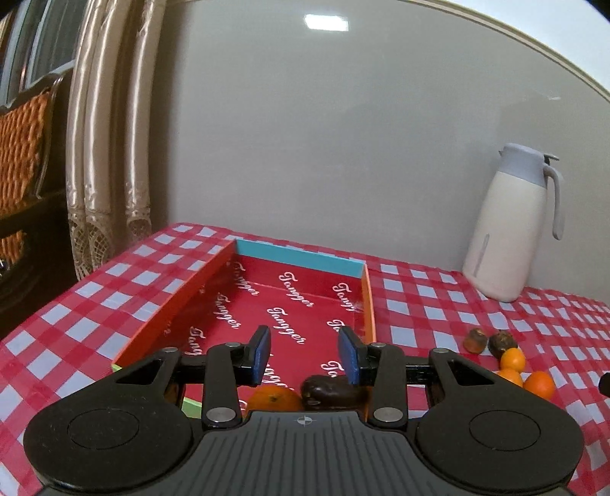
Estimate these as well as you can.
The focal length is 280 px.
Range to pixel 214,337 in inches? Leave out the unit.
10.4

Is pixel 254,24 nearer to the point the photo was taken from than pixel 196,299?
No.

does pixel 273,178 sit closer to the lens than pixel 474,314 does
No.

